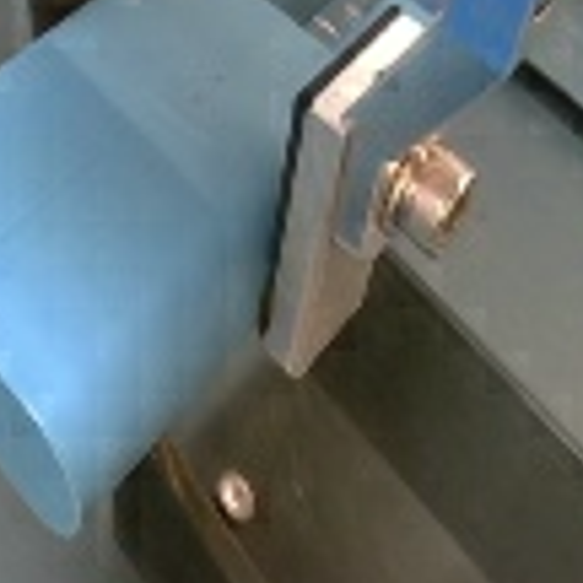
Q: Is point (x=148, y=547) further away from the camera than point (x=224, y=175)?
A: Yes.
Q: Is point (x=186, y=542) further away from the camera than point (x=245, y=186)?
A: Yes.
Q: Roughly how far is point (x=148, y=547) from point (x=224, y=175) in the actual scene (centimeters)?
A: 13.5 cm.
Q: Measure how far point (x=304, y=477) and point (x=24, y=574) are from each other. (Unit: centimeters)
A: 9.1 cm.
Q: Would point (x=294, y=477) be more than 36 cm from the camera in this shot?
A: No.
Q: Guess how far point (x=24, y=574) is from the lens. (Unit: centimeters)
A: 24.8 cm.
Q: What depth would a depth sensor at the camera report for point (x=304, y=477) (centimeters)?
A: 27.3 cm.
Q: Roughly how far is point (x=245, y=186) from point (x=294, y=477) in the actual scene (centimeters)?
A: 14.8 cm.
